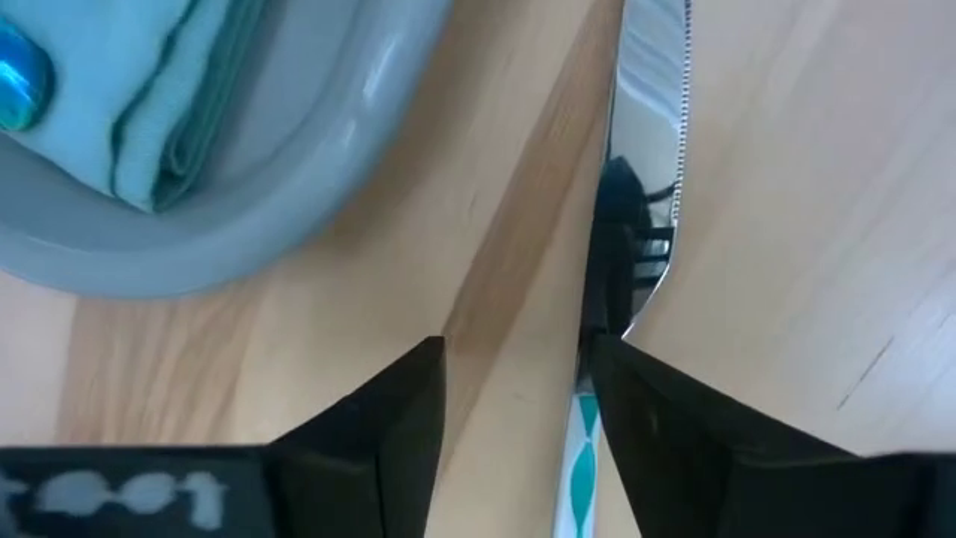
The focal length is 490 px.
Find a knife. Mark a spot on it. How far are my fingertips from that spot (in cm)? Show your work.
Where the fingertips would meet: pixel (526, 358), depth ≈ 11.0 cm
Knife: pixel (646, 147), depth ≈ 10.1 cm
Forward = object depth - fingertip depth = 10.1 - 11.0 = -0.9 cm
Right of the fingertips ≈ 2.4 cm
Down from the fingertips ≈ -4.5 cm
Total distance = √(forward² + right² + down²) = √((-0.9)² + 2.4² + (-4.5)²) = 5.2 cm
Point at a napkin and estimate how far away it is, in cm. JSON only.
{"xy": [147, 54], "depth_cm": 9.2}
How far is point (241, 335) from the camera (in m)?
0.12
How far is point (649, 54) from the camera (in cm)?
9.7
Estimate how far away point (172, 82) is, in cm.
9.5
